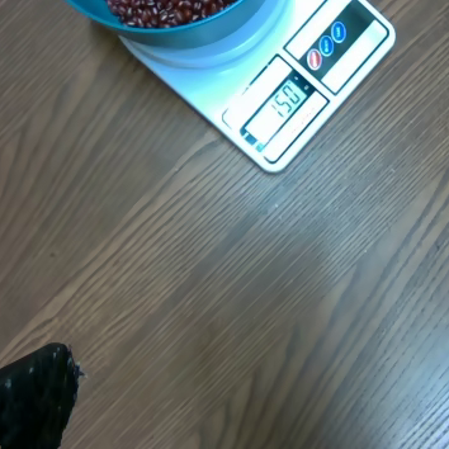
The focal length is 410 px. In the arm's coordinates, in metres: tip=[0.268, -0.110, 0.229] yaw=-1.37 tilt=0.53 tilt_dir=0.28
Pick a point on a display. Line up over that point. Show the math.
Display: at (288, 100)
Going straight down, the gripper lands at: (290, 284)
Error right in the image ≈ -0.001 m
Error up in the image ≈ 0.144 m
Image right, in the arm's axes = (cos(yaw), sin(yaw)) = (cos(-1.37), sin(-1.37)) = (0.199, -0.980)
Image up, in the arm's axes = (-sin(yaw), cos(yaw)) = (0.980, 0.199)
Move = error right × image right + error up × image up = -0.001 × (0.199, -0.980) + 0.144 × (0.980, 0.199) = (0.141, 0.030) m
Goal = tip + move = (0.268, -0.110) + (0.141, 0.030) = (0.409, -0.080) m
Length of the move = √(0.141² + 0.030²) = 0.144 m
Lined up before the move (within 0.02 m)? 0.144 ≥ 0.02, so no
